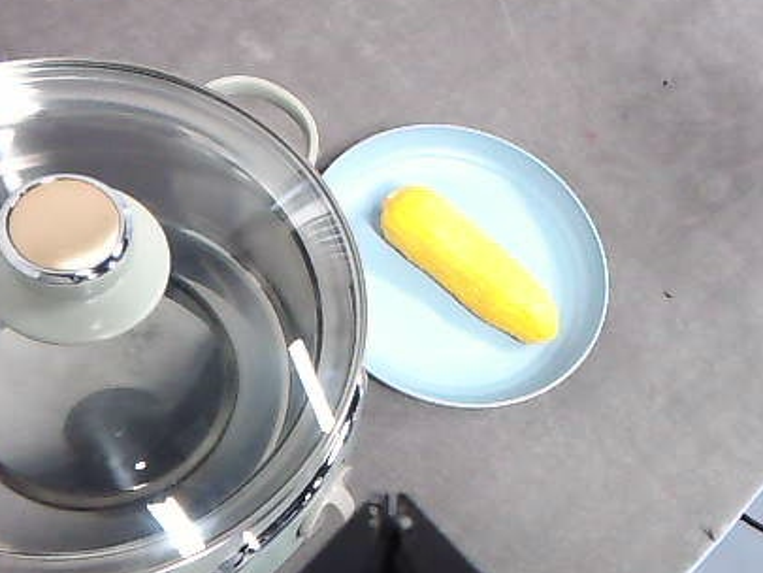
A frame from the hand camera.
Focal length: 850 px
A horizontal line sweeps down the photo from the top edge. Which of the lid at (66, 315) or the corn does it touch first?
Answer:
The corn
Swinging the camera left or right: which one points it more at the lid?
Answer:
Left
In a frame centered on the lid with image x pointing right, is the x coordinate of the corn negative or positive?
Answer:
Positive
